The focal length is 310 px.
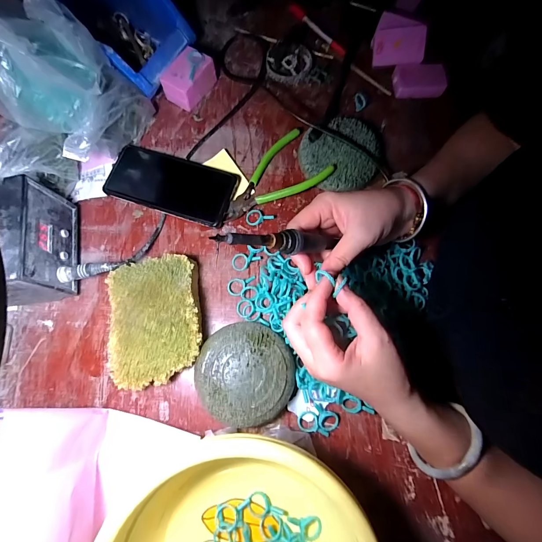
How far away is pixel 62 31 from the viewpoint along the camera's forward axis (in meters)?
0.309

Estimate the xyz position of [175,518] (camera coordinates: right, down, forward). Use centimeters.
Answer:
(-9.2, 24.0, 29.9)

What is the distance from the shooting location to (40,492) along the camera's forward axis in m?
0.237

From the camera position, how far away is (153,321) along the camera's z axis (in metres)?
0.326

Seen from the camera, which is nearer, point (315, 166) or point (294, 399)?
point (294, 399)

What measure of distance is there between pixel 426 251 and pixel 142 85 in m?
0.428

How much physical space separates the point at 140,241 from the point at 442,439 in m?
0.384

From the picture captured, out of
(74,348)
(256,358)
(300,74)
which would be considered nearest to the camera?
(256,358)

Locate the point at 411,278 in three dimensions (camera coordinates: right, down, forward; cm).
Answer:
(16.8, 0.9, 36.8)

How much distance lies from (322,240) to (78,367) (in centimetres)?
31.0

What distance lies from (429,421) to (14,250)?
0.406 meters

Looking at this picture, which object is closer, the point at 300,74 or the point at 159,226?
the point at 159,226

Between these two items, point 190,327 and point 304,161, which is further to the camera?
point 304,161

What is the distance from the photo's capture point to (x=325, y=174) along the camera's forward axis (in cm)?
38.6

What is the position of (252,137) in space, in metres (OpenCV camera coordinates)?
(-0.026, -0.187, 0.434)

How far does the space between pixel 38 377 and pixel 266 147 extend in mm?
399

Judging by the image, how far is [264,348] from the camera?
32.7cm

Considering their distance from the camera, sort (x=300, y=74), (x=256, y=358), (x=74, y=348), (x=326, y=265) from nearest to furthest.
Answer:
(x=326, y=265)
(x=256, y=358)
(x=74, y=348)
(x=300, y=74)

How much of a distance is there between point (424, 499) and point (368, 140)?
420 mm

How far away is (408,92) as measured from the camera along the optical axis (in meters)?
0.441

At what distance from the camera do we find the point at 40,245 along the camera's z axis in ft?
1.070

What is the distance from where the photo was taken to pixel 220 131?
43.6cm

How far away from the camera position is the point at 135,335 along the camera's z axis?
32.4cm
